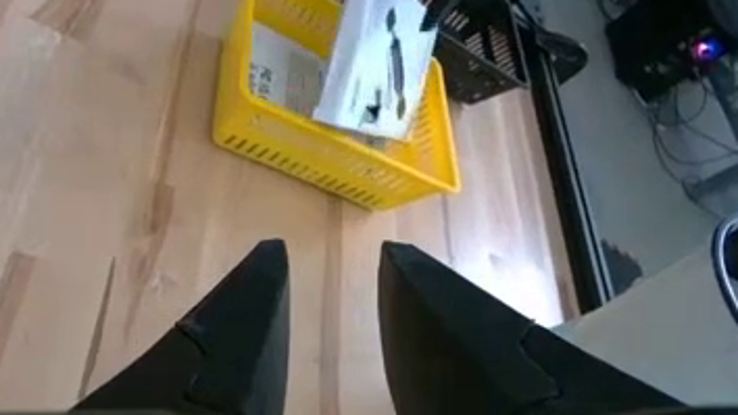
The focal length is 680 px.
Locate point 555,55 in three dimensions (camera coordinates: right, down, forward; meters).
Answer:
(0.188, -0.157, 0.714)

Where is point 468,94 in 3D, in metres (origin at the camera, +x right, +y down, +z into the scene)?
(0.079, -0.093, 0.565)

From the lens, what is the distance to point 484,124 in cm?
59.4

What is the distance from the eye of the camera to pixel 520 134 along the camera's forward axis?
0.626 meters

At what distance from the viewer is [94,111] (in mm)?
332

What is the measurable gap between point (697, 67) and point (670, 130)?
1.055 feet

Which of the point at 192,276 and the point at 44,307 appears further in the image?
the point at 192,276

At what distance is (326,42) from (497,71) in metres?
0.159

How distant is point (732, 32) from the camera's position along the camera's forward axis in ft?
10.959

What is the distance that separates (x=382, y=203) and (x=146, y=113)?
0.154 metres

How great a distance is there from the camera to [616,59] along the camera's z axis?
3.571 m

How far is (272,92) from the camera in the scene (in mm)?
396

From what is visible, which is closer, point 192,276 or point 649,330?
point 649,330

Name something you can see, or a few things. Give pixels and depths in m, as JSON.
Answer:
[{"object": "bin", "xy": [328, 144], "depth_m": 0.368}]

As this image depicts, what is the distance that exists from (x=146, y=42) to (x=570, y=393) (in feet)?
1.189

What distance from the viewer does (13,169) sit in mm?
289

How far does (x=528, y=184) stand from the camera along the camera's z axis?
0.590 m

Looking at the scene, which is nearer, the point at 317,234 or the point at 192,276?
the point at 192,276
